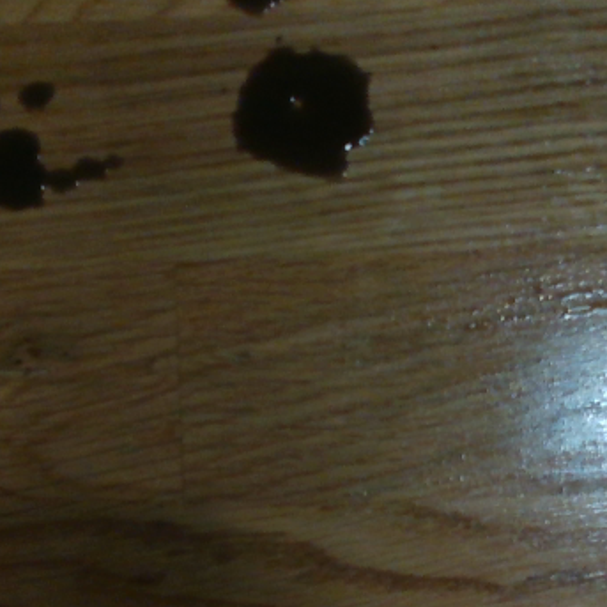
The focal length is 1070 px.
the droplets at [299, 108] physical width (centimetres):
3
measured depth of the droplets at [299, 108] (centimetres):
23
